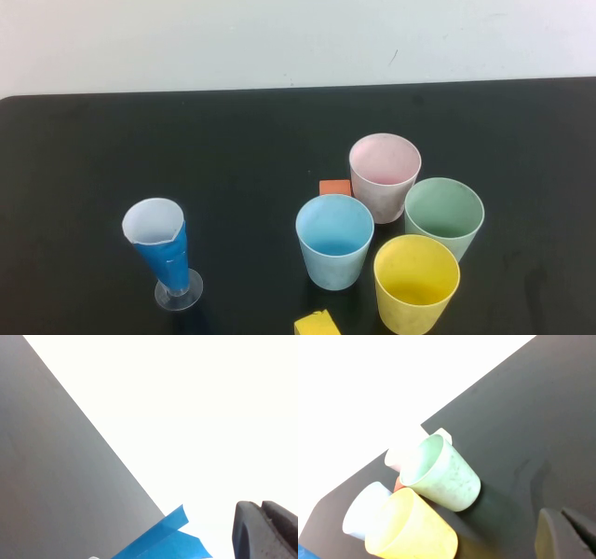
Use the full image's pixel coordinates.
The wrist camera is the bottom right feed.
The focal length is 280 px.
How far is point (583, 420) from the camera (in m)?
0.323
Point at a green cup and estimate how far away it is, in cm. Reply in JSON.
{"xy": [443, 473], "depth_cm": 32.2}
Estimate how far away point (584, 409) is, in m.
0.332
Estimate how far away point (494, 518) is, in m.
0.322
